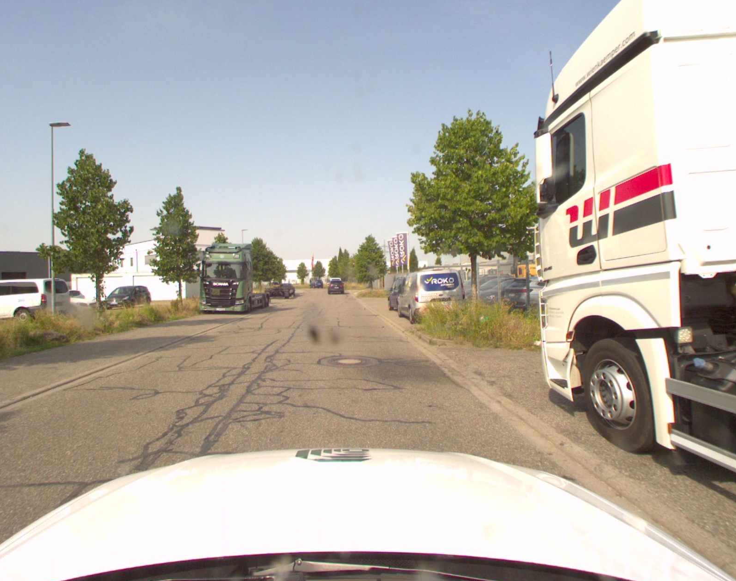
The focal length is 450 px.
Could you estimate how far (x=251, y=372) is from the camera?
7.40 metres

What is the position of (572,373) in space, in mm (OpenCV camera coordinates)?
(2044, 826, 4830)

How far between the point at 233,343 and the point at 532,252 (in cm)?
825

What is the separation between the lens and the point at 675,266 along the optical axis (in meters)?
3.37

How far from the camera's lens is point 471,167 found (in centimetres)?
1111

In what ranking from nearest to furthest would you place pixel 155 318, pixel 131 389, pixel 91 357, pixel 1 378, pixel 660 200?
pixel 660 200
pixel 131 389
pixel 1 378
pixel 91 357
pixel 155 318

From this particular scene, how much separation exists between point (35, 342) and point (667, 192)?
13030 mm

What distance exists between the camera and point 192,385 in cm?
658

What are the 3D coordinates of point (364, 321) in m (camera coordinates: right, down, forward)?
(-0.25, 1.17, 17.02)

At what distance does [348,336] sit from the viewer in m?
12.3

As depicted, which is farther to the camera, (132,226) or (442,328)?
(132,226)

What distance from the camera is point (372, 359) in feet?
28.6

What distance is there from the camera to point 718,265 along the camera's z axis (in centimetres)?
339

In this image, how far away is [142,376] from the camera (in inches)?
295

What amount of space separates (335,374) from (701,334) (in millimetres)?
4769

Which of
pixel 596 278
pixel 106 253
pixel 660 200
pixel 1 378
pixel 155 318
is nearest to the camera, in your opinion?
pixel 660 200

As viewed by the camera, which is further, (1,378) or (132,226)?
(132,226)

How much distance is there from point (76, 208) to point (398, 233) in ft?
106

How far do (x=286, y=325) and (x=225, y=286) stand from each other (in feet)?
27.6

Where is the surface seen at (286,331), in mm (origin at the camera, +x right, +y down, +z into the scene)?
(-2606, 1247, 13845)

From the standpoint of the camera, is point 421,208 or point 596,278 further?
point 421,208

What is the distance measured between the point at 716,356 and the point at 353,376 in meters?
4.62

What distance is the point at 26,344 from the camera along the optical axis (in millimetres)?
10277
